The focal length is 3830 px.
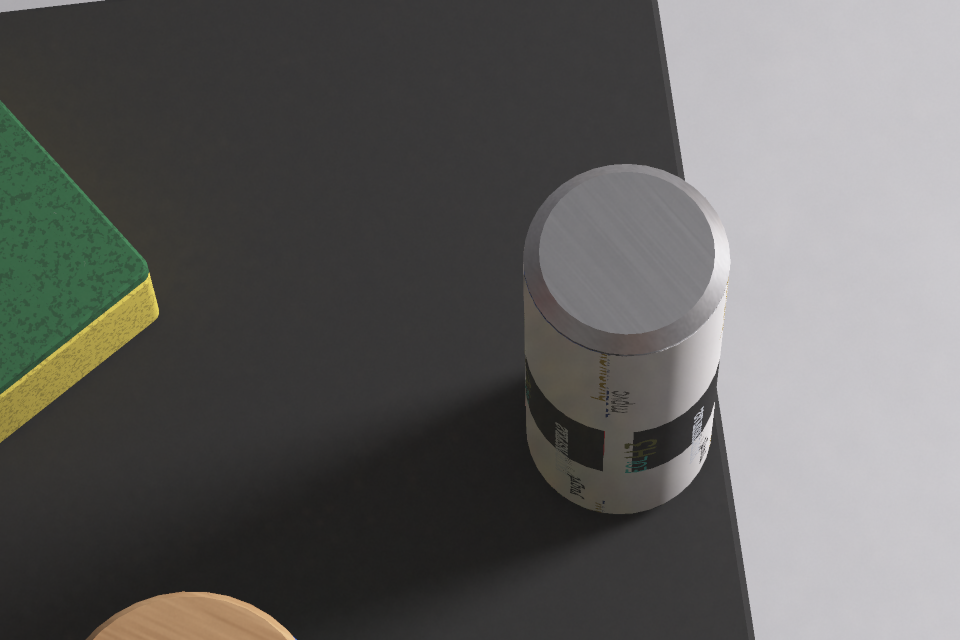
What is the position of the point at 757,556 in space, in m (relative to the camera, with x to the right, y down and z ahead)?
(0.137, 0.117, 1.900)

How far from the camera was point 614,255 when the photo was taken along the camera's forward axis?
0.978 metres

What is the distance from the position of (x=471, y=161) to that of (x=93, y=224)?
118mm

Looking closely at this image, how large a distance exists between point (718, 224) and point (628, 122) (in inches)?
6.29

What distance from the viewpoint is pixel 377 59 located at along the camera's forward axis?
1.148 meters

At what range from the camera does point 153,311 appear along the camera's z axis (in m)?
1.110

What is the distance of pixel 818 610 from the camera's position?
1889 millimetres

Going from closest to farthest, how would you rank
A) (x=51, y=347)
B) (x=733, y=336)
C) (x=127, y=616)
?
(x=127, y=616), (x=51, y=347), (x=733, y=336)

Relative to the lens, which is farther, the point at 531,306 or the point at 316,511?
the point at 316,511

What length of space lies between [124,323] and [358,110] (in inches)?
3.94

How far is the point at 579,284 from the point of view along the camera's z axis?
0.975 m

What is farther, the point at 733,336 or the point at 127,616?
the point at 733,336

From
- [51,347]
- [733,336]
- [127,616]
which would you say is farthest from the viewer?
[733,336]

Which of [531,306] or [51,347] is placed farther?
[51,347]

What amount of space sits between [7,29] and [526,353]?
8.66 inches

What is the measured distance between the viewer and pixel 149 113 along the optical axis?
1143 millimetres

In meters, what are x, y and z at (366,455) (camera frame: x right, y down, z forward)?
(-0.033, 0.039, 1.102)

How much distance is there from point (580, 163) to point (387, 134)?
2.29 inches

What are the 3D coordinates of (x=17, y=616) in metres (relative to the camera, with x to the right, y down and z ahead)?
(-0.131, 0.084, 1.086)

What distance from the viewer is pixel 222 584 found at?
3.570ft

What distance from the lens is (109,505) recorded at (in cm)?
109.8

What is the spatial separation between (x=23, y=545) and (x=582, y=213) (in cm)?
21.2

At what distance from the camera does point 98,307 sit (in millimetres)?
1080
